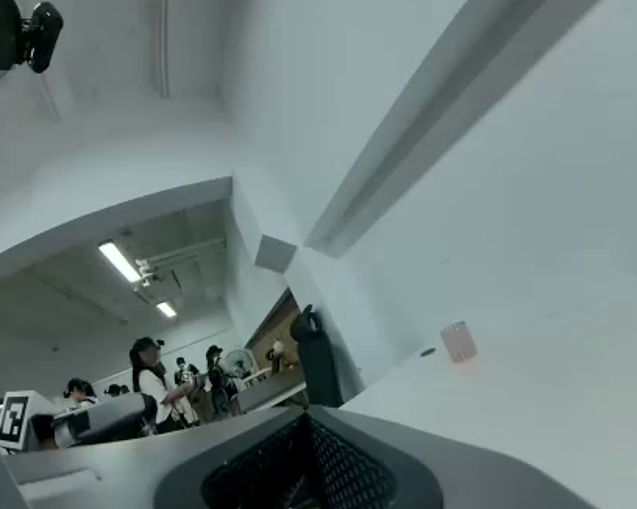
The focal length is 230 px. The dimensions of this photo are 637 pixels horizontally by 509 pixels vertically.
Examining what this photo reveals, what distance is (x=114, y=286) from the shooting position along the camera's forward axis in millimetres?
3496

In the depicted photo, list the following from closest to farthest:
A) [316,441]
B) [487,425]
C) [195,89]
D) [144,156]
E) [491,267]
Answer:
[316,441]
[487,425]
[491,267]
[144,156]
[195,89]

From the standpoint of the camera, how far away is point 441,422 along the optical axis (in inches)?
14.23

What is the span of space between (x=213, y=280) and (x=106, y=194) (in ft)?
13.052

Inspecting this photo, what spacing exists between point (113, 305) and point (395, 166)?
5.628 metres

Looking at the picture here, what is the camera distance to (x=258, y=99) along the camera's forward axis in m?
1.273

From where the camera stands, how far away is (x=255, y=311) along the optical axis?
3235mm

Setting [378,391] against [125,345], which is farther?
[125,345]

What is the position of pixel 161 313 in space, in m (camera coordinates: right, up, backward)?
(-3.561, -1.228, -4.619)

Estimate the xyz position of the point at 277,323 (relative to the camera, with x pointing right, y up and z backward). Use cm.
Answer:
(-51.9, -86.0, -282.6)

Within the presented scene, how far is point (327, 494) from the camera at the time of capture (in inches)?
2.67

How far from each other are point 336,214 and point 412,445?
43.91 inches

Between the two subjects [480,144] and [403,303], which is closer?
[480,144]

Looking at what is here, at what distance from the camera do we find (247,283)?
3.135 meters

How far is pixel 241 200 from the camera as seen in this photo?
4.773 ft

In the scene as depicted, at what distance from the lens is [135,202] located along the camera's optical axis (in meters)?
1.205

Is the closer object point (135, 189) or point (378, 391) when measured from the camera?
point (378, 391)

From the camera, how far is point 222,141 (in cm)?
161.0

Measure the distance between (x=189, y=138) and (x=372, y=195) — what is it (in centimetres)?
138.9

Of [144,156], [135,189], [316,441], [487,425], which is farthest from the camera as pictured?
[144,156]

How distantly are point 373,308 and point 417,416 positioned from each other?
2.532 feet

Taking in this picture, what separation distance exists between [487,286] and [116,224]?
1.926 metres

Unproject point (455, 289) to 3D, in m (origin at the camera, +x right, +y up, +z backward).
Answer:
(0.485, -0.112, -0.767)
